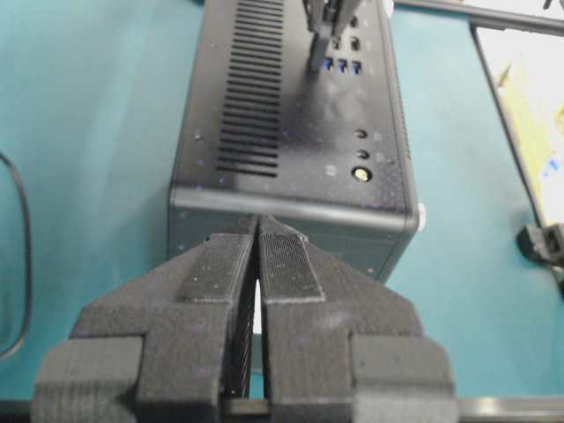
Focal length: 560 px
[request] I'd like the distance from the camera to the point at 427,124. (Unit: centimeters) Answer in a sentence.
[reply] The distance from the camera to the point at 427,124 is 59.0 centimeters.
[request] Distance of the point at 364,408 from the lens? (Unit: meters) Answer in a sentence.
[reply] The camera is separated from the point at 364,408 by 0.069 meters.
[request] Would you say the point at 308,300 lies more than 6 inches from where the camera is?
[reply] no
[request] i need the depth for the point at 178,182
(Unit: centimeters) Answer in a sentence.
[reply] The camera sees the point at 178,182 at a depth of 24.9 centimeters.
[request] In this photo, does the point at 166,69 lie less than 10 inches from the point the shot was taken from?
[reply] no
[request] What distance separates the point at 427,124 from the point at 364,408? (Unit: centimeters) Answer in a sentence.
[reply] The real-world distance between the point at 427,124 and the point at 364,408 is approximately 55.4 centimeters.
